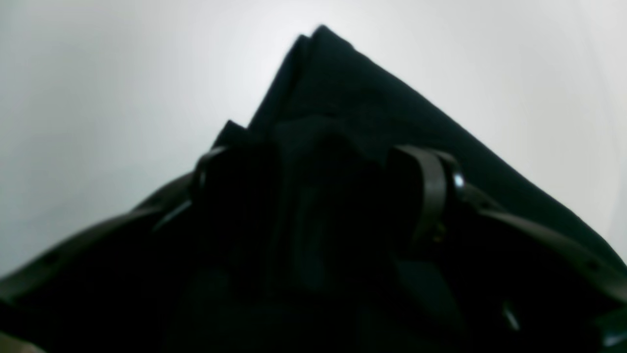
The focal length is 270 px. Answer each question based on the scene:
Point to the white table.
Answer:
(97, 88)

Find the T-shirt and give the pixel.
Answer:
[372,112]

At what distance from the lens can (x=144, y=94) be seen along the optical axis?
0.453 feet
